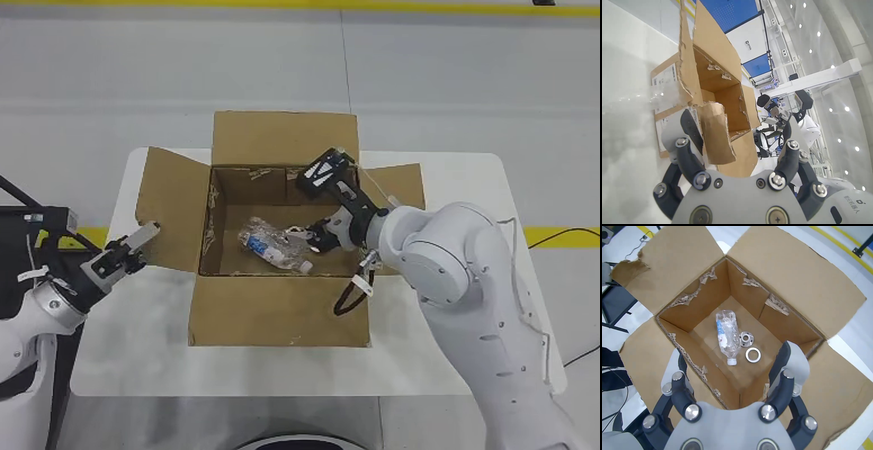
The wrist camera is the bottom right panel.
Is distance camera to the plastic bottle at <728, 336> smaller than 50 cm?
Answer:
yes
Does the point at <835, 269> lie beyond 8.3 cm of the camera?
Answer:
yes
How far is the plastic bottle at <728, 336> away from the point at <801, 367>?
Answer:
roughly 25.9 cm
